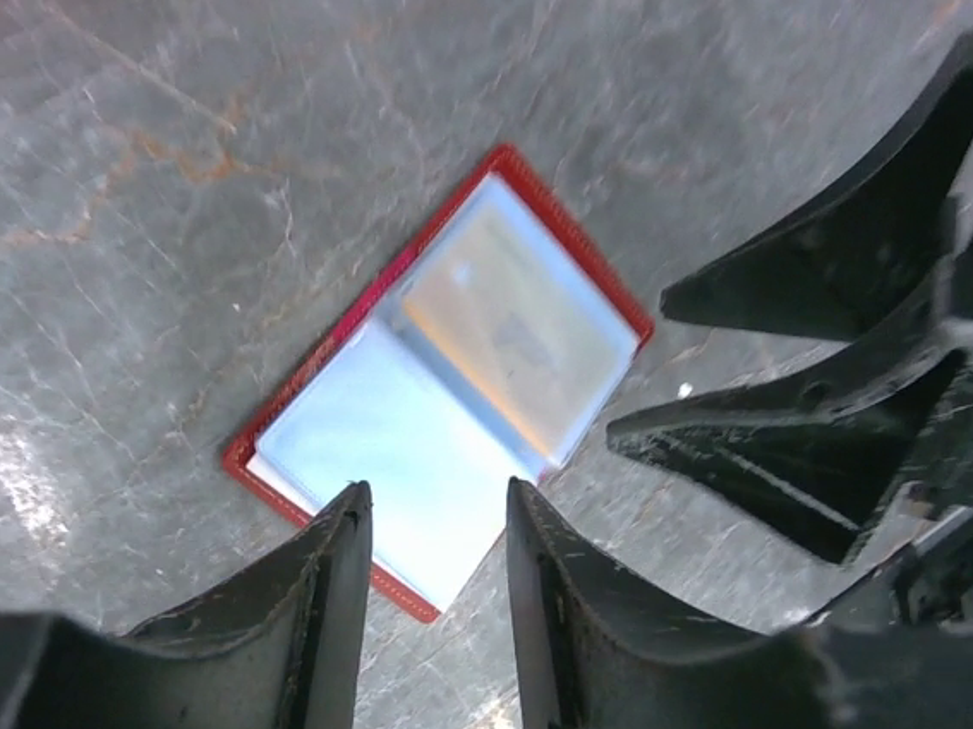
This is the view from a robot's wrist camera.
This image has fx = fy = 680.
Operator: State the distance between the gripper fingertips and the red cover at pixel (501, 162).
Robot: Estimated at 159 mm.
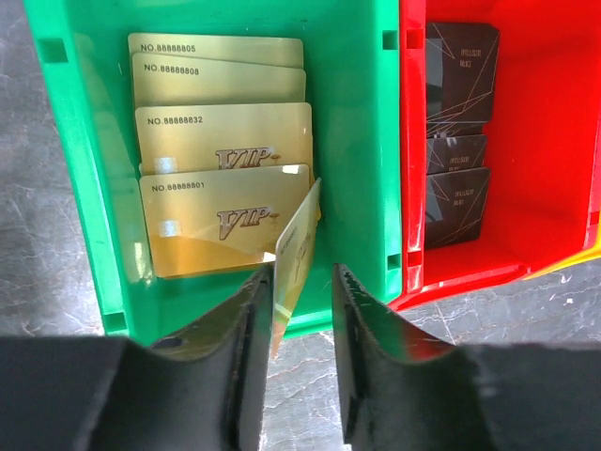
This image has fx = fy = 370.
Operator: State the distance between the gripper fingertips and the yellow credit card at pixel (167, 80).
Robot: Estimated at 113 mm.
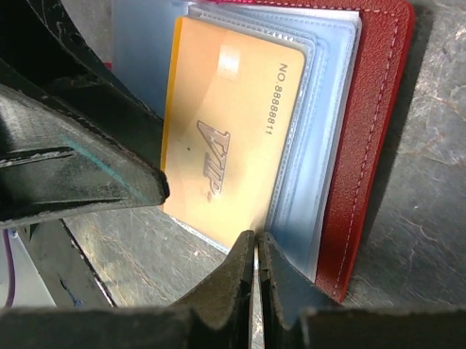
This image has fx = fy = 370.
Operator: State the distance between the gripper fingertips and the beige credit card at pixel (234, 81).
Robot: Estimated at 61 mm.
